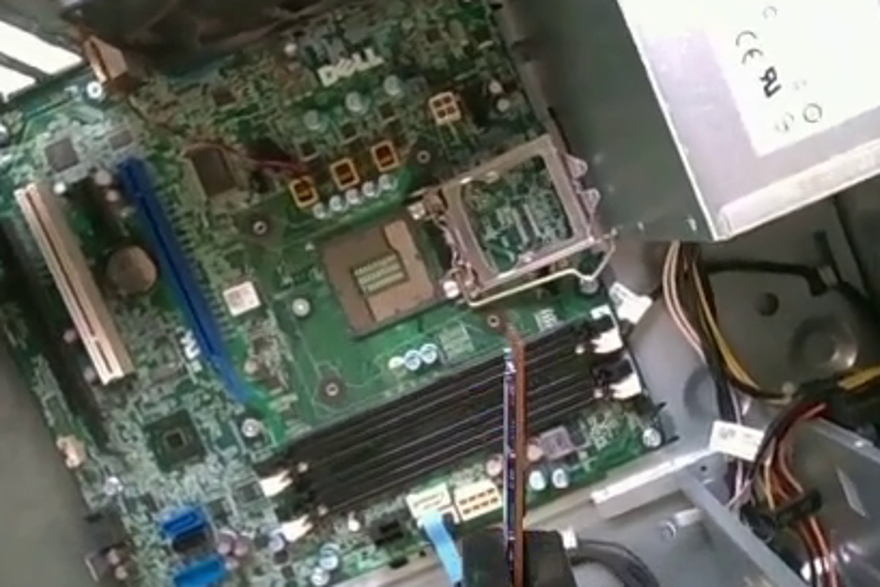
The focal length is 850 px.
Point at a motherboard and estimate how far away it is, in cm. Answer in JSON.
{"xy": [263, 267], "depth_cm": 35.8}
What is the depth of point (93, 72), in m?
0.35
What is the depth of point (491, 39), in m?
0.35
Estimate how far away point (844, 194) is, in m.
0.36
